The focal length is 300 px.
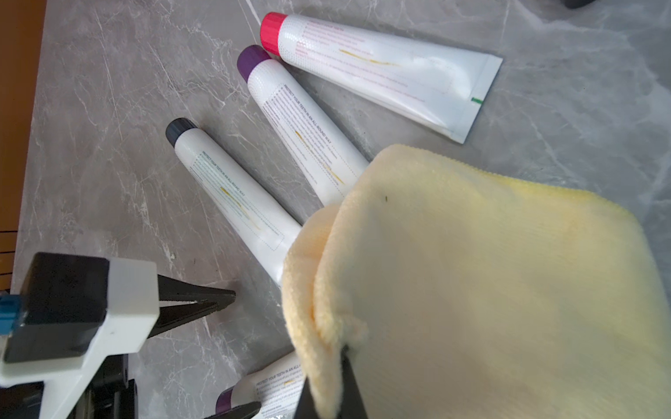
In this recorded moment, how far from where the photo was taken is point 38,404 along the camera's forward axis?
15.5 cm

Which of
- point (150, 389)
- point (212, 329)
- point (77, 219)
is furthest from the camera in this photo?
point (77, 219)

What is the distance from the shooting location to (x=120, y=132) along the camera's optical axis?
1.158 feet

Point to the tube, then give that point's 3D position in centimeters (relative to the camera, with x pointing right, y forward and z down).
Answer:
[272, 391], at (-5.1, 23.7, 13.5)

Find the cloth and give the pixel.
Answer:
[488, 311]

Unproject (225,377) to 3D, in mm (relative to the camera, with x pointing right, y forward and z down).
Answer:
(-100, 268, 141)

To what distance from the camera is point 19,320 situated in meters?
0.112

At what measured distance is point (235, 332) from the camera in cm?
26.3

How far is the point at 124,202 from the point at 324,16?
0.300 meters

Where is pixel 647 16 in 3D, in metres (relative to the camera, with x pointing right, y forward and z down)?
(0.154, 0.146, -0.089)

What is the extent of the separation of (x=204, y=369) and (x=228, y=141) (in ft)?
0.661

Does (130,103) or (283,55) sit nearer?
(283,55)

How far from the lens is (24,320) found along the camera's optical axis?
0.364ft

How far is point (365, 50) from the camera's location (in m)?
0.189

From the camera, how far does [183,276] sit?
0.295 meters

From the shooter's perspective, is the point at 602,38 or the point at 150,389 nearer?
the point at 602,38

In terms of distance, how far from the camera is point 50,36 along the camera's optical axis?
450mm

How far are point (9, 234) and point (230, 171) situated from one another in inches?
21.81

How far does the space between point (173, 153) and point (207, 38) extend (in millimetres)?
113
